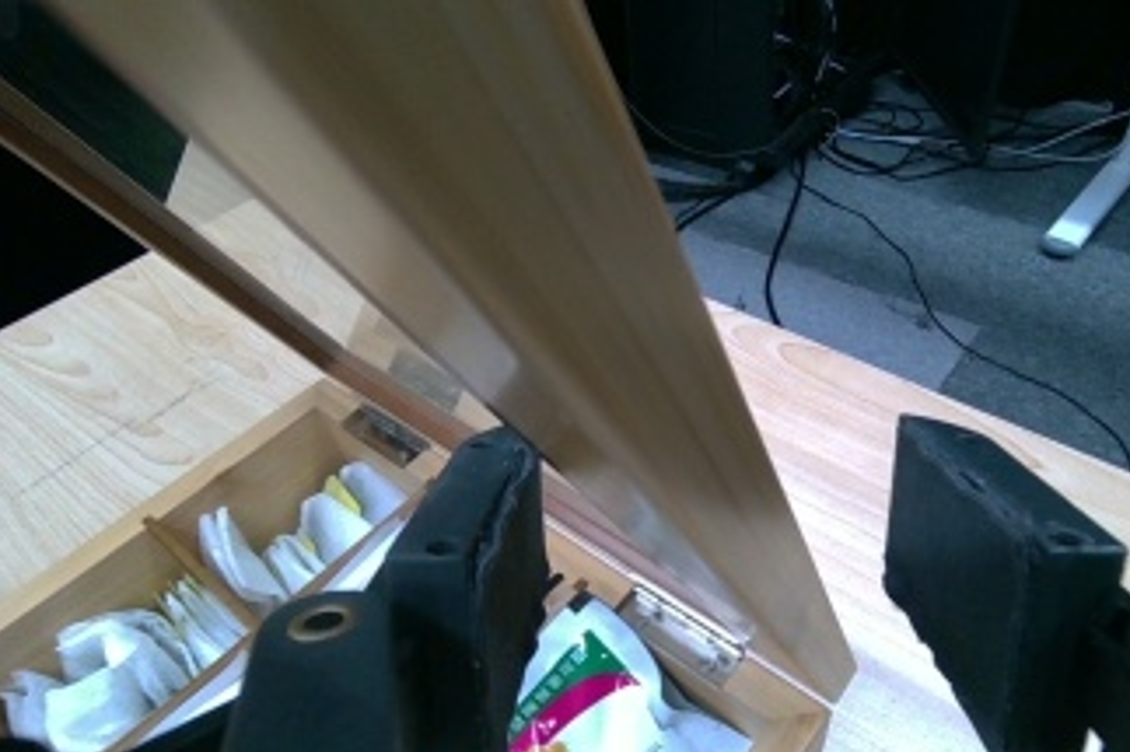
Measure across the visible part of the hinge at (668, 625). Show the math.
True span ≈ 3.7 cm
Endpoints: (628, 600), (735, 667)
Apparent span = √((735 - 628)² + (667 - 600)²) = 126 px
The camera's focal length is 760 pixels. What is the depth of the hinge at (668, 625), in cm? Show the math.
Depth = focal length · true span / apparent span = 760 · 3.7 / 126 = 22.3 cm
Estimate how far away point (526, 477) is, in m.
0.086
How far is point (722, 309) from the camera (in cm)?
43.2
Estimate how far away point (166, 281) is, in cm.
49.2
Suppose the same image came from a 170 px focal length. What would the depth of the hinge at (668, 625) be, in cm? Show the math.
Depth = focal length · true span / apparent span = 170 · 3.7 / 126 = 5.0 cm
